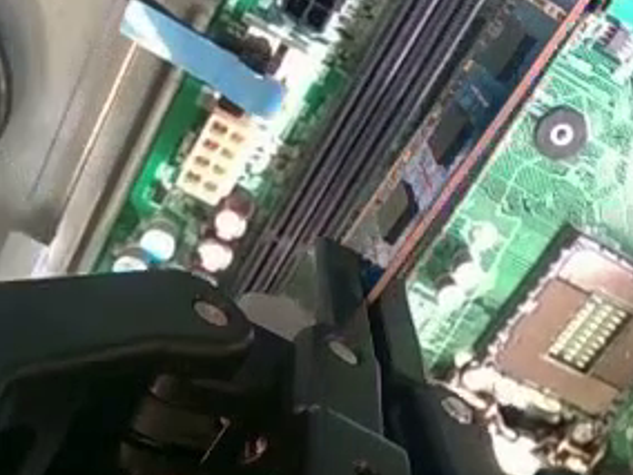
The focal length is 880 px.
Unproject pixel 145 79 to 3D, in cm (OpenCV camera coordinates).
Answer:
(-3.9, -3.6, 20.6)

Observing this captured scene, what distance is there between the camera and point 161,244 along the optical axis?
8.01 inches

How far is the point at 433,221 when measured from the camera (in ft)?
0.515

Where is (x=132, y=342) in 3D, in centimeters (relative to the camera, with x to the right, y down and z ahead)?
(-2.0, 1.1, 9.4)

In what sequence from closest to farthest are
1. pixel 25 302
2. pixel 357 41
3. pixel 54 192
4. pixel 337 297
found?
pixel 25 302, pixel 337 297, pixel 357 41, pixel 54 192

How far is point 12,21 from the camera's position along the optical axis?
0.668 feet

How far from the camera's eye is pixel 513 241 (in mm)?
213

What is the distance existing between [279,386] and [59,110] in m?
0.127

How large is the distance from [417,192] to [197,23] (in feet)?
0.231

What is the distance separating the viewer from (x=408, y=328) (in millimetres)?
139

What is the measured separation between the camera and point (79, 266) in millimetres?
224

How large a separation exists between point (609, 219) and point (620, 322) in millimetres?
29

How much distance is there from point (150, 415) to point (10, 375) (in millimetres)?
26

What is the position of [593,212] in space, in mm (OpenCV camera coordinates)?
(66, -6, 210)

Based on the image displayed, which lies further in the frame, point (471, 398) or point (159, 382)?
point (471, 398)

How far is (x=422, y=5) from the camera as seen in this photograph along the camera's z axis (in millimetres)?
185

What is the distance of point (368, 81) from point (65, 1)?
0.233 feet

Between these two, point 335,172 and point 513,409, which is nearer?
point 335,172

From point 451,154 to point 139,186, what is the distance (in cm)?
7.9

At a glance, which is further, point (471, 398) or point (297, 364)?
point (471, 398)

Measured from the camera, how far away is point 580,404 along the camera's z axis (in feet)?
0.753

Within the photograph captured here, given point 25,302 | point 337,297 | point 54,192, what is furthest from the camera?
point 54,192

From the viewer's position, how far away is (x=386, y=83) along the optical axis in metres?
0.192
